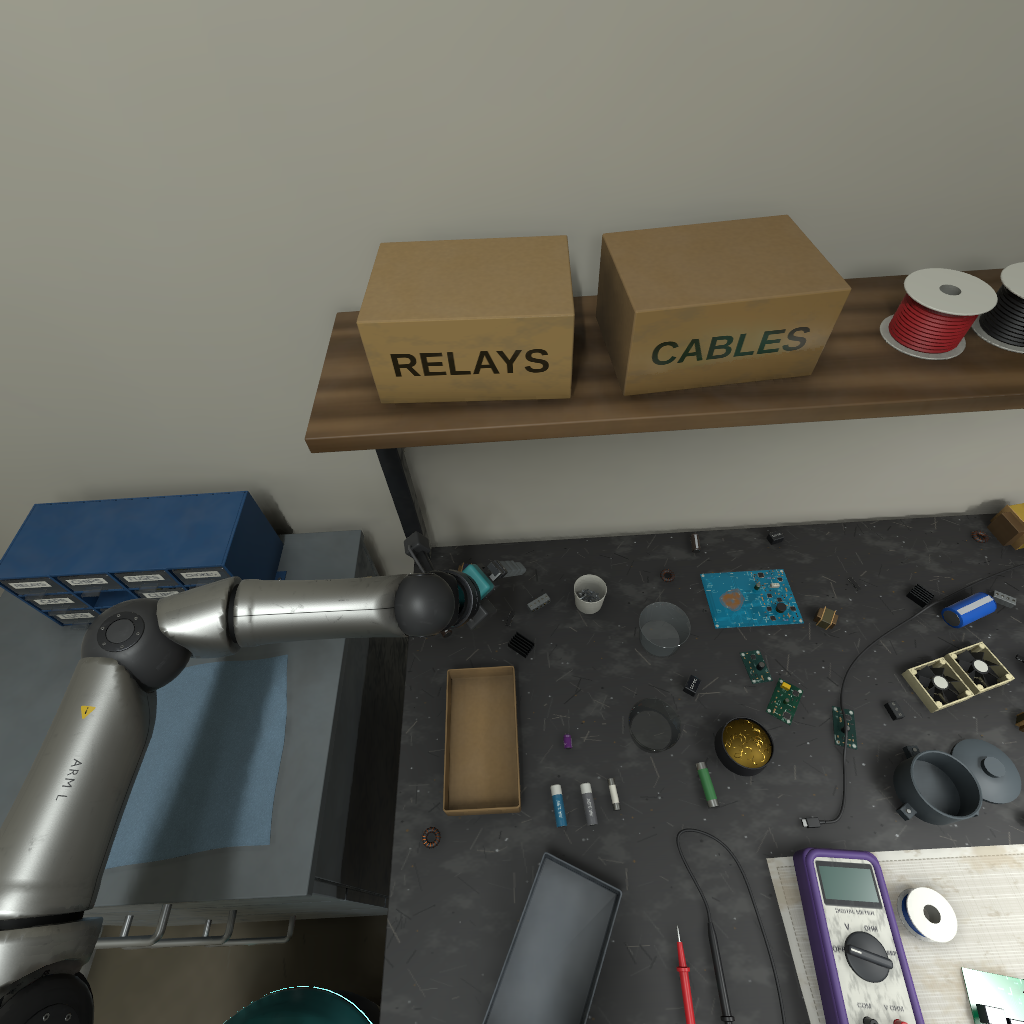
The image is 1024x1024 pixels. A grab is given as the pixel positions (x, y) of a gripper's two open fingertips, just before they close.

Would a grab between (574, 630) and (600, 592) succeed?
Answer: No

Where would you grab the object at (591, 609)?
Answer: [[564, 605], [610, 616]]

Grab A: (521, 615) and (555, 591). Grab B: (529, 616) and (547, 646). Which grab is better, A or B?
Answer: A

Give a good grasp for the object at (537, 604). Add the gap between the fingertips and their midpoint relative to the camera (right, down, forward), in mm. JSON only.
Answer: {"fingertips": [[525, 613], [551, 593]], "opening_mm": 56, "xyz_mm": [44, 152, 931]}

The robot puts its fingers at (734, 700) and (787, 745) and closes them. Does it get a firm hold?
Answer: No

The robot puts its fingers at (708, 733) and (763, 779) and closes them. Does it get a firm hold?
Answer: Yes

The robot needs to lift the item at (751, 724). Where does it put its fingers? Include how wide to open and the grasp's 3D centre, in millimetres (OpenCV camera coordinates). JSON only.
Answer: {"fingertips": [[717, 721], [769, 775]], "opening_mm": 90, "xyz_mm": [318, 325, 775]}

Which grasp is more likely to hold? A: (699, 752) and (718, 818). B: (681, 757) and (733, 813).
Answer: A

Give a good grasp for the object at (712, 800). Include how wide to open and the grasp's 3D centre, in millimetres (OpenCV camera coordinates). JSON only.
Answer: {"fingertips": [[696, 750], [717, 821]], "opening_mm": 88, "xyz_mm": [262, 366, 754]}

